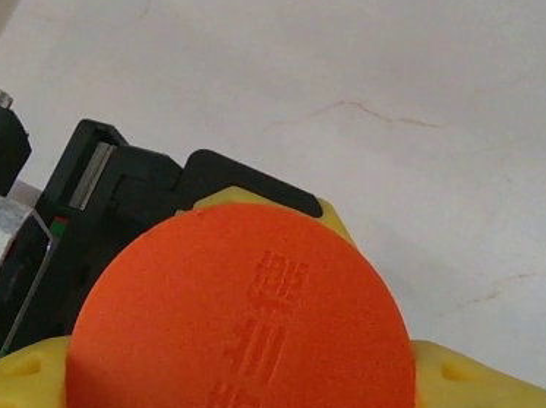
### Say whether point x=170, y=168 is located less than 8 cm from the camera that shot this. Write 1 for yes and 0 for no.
0

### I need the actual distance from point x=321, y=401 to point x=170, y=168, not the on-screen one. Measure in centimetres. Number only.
9.4

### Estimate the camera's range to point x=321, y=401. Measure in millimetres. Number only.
74

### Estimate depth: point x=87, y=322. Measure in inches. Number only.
3.0

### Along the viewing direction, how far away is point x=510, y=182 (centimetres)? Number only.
34.5

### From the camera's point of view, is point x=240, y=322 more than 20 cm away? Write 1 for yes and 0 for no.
0

